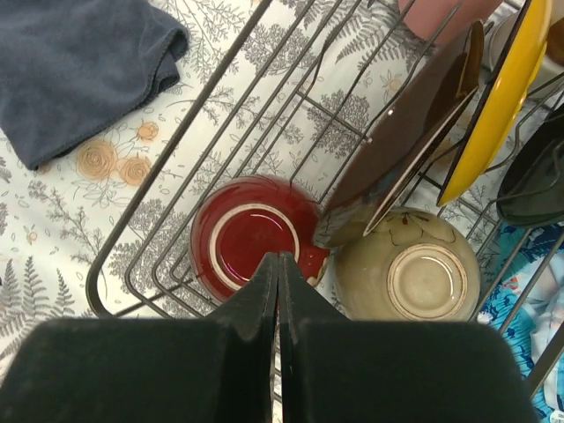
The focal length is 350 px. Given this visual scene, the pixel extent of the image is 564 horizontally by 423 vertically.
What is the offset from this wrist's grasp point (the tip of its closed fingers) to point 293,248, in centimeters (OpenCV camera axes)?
(0.9, 0.2, 7.9)

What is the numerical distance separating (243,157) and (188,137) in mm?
55

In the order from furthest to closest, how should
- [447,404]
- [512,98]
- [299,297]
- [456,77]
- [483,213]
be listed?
[483,213], [512,98], [456,77], [299,297], [447,404]

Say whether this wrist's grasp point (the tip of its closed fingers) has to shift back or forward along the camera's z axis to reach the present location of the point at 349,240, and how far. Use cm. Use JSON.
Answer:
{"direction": "forward", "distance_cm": 7.4}

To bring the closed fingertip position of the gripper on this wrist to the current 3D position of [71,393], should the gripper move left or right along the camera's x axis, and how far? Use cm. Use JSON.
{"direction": "left", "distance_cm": 1.7}

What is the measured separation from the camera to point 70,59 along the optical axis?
1.042 feet

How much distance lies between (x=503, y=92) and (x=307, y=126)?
0.17 meters

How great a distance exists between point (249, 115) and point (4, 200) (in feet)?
0.81

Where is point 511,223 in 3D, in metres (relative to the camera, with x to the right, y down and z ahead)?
(0.162, 0.006, 0.242)

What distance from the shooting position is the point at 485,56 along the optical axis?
11.15 inches

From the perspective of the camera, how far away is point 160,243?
318 millimetres

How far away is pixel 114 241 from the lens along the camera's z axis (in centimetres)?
20.9

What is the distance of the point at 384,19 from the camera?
0.32 metres

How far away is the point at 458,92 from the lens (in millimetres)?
164

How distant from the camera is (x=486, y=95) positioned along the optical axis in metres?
0.18

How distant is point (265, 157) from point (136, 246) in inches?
5.72

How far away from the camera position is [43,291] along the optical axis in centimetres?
31.9

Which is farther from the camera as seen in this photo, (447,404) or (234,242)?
(234,242)

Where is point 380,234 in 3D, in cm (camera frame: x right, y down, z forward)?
(7.0, 1.4, 24.7)

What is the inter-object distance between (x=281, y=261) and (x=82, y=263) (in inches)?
10.51

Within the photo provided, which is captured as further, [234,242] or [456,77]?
[234,242]

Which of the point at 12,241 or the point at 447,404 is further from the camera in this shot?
the point at 12,241

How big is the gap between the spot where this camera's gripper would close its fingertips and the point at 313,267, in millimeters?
92

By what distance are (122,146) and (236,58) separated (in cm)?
13.6

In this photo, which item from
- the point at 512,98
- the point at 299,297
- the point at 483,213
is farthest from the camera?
the point at 483,213

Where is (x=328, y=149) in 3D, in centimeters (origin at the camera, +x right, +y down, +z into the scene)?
(4.2, -6.0, 31.8)

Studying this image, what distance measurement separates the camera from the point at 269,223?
0.23m
